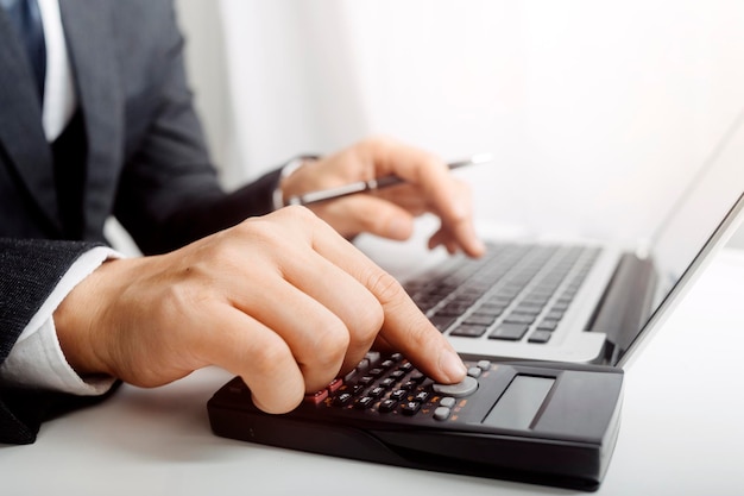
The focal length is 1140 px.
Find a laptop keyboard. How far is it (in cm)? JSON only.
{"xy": [505, 292], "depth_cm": 55.0}
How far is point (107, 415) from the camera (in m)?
0.450
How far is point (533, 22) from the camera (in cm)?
79.0
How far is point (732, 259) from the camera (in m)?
0.632
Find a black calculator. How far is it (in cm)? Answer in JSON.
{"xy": [451, 420], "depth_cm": 38.9}
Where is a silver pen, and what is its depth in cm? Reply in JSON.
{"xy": [372, 184], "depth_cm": 64.2}
